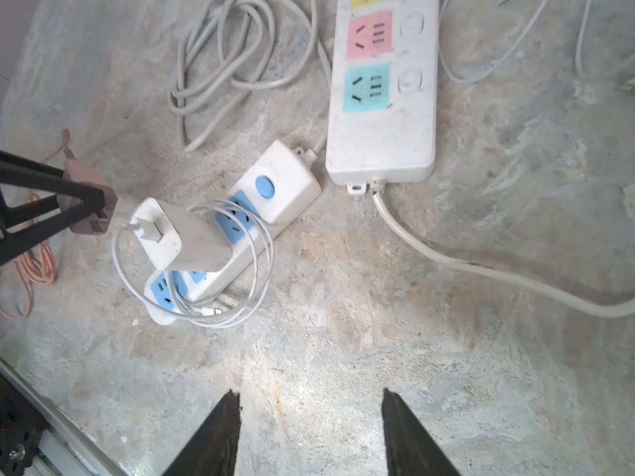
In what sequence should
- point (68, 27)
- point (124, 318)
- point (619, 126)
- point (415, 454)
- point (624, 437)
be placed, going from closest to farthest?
point (415, 454)
point (624, 437)
point (619, 126)
point (124, 318)
point (68, 27)

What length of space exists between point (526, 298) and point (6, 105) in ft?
2.37

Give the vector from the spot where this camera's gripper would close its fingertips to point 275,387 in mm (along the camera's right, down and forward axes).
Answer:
(-33, 65, 133)

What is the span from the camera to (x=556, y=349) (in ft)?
0.58

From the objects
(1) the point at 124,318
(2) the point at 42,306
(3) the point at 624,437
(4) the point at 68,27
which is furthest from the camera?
(4) the point at 68,27

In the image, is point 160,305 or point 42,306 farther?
point 42,306

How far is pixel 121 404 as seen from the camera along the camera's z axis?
26.6cm

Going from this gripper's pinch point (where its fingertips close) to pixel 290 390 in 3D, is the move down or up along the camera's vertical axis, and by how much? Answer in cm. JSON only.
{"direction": "down", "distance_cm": 6.5}

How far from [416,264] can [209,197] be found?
0.693ft

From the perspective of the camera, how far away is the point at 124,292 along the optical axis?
0.29 metres

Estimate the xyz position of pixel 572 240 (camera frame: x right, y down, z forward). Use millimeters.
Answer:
(171, 3, 185)

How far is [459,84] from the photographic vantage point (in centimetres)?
22.6

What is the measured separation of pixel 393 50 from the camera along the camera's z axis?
213 millimetres

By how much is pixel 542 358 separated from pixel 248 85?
0.32 metres

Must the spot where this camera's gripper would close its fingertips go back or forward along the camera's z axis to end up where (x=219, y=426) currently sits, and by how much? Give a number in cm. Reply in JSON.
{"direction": "back", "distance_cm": 1.8}

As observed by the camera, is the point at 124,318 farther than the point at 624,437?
Yes

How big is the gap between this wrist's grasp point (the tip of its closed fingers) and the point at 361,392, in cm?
13.2

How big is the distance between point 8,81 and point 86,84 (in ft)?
0.85

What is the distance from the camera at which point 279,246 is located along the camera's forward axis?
0.809 ft

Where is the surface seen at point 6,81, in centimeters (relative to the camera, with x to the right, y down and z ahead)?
(-54.8, -25.9, 47.3)

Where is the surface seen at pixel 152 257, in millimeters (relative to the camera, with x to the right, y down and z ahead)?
(-110, 12, 174)

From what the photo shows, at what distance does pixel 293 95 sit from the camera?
0.27 metres

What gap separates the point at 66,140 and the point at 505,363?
0.54m

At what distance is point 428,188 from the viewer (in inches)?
8.59

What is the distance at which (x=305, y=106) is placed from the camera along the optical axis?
0.26m

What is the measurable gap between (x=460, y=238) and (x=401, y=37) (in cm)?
14.9
